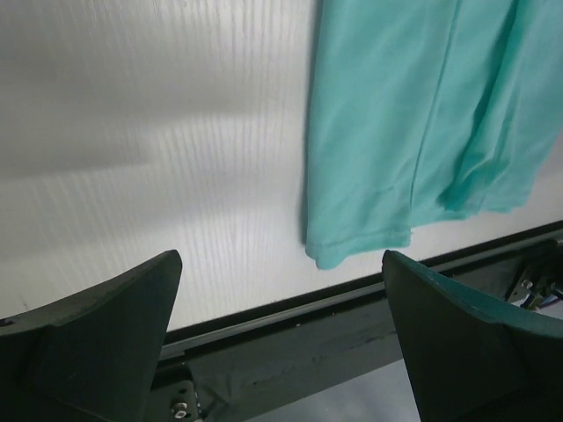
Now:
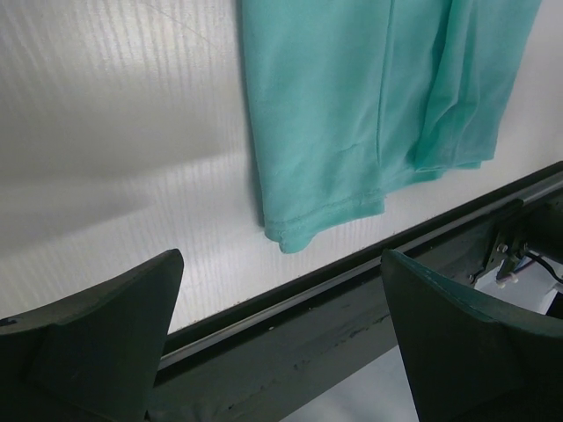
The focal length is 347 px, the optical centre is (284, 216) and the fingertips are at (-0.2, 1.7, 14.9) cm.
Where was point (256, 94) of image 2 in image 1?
[315, 147]
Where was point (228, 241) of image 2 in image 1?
[274, 254]
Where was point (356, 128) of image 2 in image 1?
[395, 175]
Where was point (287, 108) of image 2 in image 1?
[338, 158]
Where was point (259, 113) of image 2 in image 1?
[315, 161]
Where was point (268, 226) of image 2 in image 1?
[309, 247]
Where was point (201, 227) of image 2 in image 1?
[254, 238]
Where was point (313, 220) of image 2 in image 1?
[347, 245]
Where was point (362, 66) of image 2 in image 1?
[407, 126]
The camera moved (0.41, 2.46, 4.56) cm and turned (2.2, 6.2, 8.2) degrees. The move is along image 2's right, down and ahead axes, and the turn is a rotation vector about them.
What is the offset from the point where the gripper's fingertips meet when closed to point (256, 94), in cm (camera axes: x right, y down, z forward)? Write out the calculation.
Match in image 1: (315, 147)
Lens distortion: small
Corrected for the turn = (315, 147) rotated by (-2.2, -6.2, -8.2) degrees = (268, 160)
Parallax in y = 160 - 94 = 66 px
Pixels from centre = 160 - 216 = -56 px
Depth = (focal length * move down - pixels from centre * move ahead) / parallax = (347 * 2.46 - (-56) * 4.56) / 66 = (853.62 - (-255.36)) / 66 = 1108.98 / 66 = 16.8 cm
Right of the camera = (x - centre x) * depth / focal length = (256 - 284) * 16.8 / 347 = -1.4 cm
Down from the camera = (y - centre y) * depth / focal length = (94 - 216) * 16.8 / 347 = -5.9 cm
From the fingertips = (right, down, depth) - fingertips = (-1.4, -5.9, 16.8) - (-0.2, 1.7, 14.9) = (-1.2, -7.6, 1.9) cm
Would the fingertips close on that exact spot? no
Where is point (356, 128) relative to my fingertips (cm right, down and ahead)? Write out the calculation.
Match in image 1: (395, 175)
Lens distortion: small
Corrected for the turn = (395, 175) rotated by (-2.2, -6.2, -8.2) degrees = (349, 177)
Parallax in y = 177 - 128 = 49 px
Pixels from centre = 177 - 216 = -39 px
Depth = (focal length * move down - pixels from centre * move ahead) / parallax = (347 * 2.46 - (-39) * 4.56) / 49 = (853.62 - (-177.84)) / 49 = 1031.46 / 49 = 21.1 cm
Right of the camera = (x - centre x) * depth / focal length = (356 - 284) * 21.1 / 347 = 4.4 cm
Down from the camera = (y - centre y) * depth / focal length = (128 - 216) * 21.1 / 347 = -5.4 cm
From the fingertips = (right, down, depth) - fingertips = (4.4, -5.4, 21.1) - (-0.2, 1.7, 14.9) = (4.6, -7.1, 6.2) cm
Would the fingertips close on that exact spot? no
